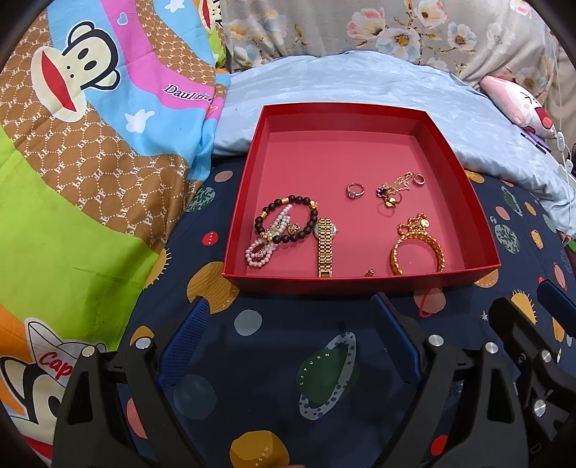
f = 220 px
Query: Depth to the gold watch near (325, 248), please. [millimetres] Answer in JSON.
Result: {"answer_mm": 205}
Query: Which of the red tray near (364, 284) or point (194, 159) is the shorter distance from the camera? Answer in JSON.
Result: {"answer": "red tray near (364, 284)"}
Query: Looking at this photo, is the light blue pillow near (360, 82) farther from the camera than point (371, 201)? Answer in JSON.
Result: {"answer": true}
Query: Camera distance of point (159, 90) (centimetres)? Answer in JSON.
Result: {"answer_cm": 32.1}
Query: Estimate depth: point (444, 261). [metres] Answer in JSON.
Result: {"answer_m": 0.178}
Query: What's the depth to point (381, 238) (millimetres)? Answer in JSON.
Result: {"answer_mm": 207}
